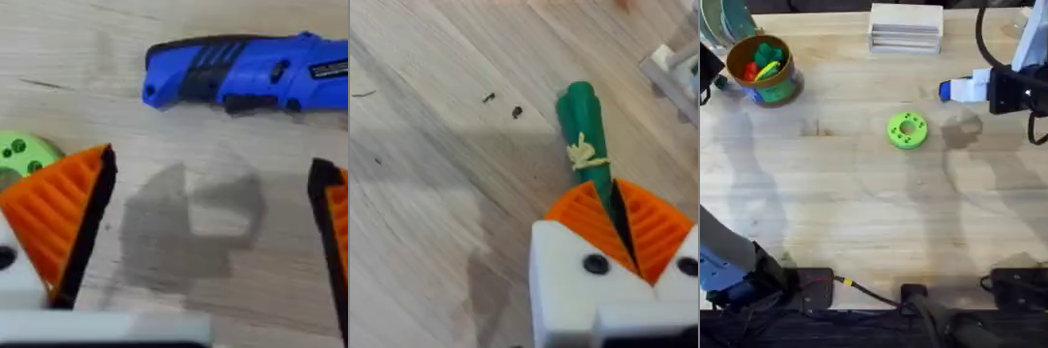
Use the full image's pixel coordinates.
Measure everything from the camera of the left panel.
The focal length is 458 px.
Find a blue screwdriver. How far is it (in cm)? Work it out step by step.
Location: (299, 72)
Edges: (313, 34), (315, 110)
Span in the image = sqrt((315 - 313)^2 + (110 - 34)^2) = 76 px
True span ≈ 4.9 cm
Distance from the camera = focal length * true span / span in the image = 458 * 4.9 / 76 = 29.5 cm
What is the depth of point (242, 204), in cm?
31.5
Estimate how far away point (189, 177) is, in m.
0.320
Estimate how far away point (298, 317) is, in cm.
30.1
